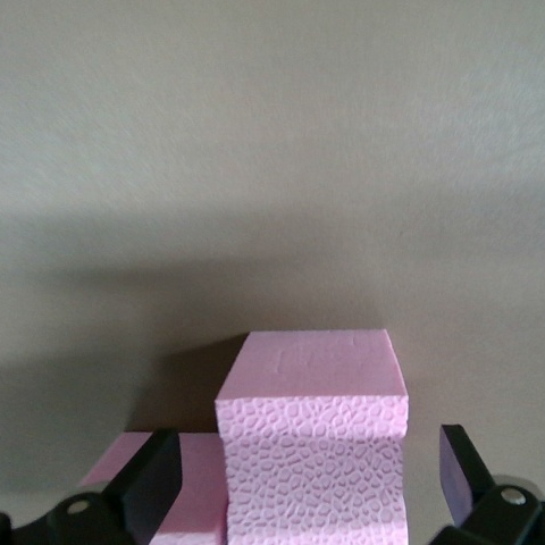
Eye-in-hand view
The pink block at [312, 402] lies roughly 38 mm from the fingertips.
